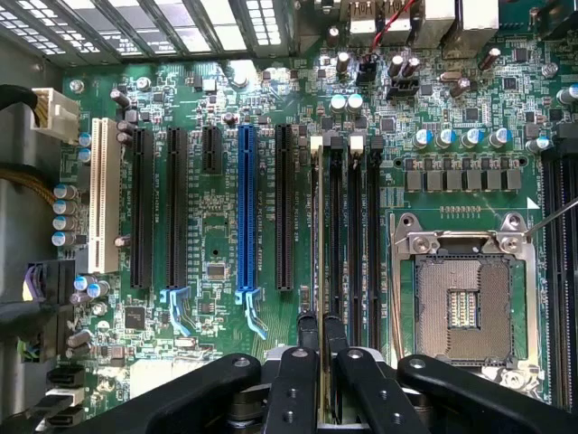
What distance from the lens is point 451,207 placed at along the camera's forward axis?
192 millimetres

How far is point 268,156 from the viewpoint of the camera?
0.661ft

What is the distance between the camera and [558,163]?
0.611 feet

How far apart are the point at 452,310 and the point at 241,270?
4.54 inches

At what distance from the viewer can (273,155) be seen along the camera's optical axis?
20.1 centimetres

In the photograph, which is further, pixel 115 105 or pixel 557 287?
pixel 115 105

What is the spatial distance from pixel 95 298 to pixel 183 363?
0.211ft

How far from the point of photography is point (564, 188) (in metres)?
0.186

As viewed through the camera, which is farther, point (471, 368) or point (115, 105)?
point (115, 105)

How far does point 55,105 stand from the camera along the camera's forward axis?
0.623 feet

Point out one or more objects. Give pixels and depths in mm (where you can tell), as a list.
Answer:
- empty processor socket [466, 303]: 188 mm
- ram [318, 253]
- motherboard [217, 100]: 206 mm

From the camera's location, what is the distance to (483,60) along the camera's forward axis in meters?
0.189

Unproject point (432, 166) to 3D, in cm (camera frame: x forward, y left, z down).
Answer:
(19.4, -7.9, -3.0)

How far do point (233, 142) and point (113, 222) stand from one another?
0.267ft

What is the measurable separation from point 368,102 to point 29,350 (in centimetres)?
21.6

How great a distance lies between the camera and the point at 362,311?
191 mm

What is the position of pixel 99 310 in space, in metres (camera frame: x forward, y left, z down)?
(0.204, 0.109, 0.052)
